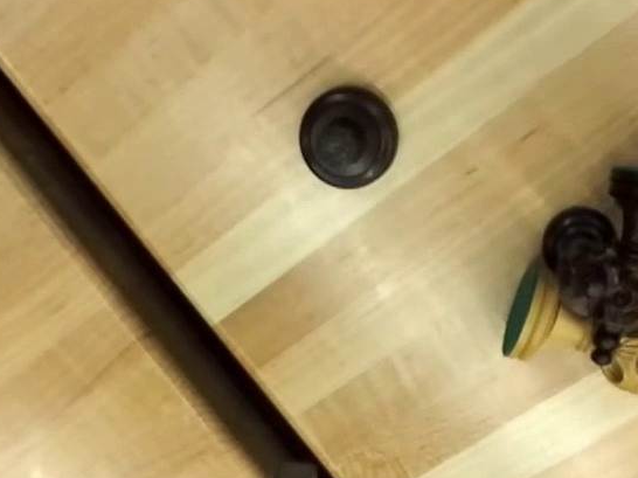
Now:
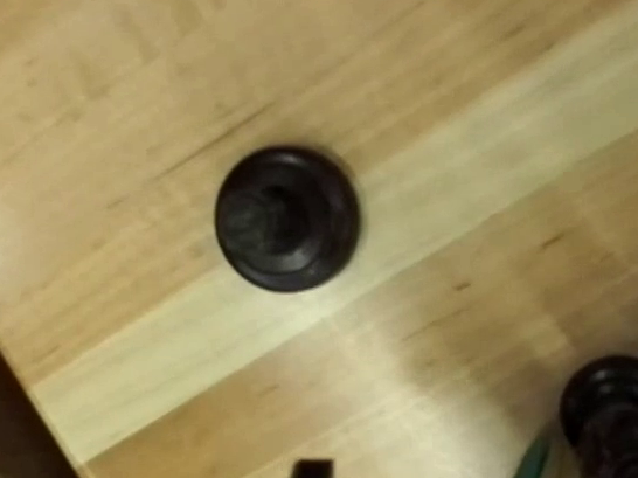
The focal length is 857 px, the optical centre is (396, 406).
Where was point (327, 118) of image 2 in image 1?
[368, 64]
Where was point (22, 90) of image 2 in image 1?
[147, 61]
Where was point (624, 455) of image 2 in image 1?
[584, 271]
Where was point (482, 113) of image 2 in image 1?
[474, 51]
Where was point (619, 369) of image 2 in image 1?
[579, 217]
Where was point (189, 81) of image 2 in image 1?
[268, 45]
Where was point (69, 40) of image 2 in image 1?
[177, 22]
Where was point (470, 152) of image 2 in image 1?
[468, 78]
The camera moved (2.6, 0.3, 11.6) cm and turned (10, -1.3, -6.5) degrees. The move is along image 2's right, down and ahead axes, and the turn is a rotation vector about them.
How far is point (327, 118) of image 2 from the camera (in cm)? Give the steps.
Same point in image 1: (368, 64)
Lens distortion: small
Corrected for the turn = (368, 64) rotated by (-10, 1.3, 6.5) degrees = (417, 228)
Shift in y = 228 − 118 = 110 px
Pixels from centre = 228 − 406 = -178 px
Depth = (focal length × move down − pixels from centre × move ahead) ÷ shift = (857 × 0.3 − (-178) × 11.6) ÷ 110 = (257.1 − (-2064.8)) ÷ 110 = 2321.9 ÷ 110 = 21.1 cm
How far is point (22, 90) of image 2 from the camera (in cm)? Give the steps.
Same point in image 1: (147, 61)
Lens distortion: small
Corrected for the turn = (147, 61) rotated by (-10, 1.3, 6.5) degrees = (211, 203)
Shift in x = 211 − 22 = 189 px
Pixels from centre = 211 − 396 = -185 px
Depth = (focal length × move right − pixels from centre × move ahead) ÷ shift = (857 × 2.6 − (-185) × 11.6) ÷ 189 = (2228.2 − (-2146)) ÷ 189 = 4374.2 ÷ 189 = 23.1 cm
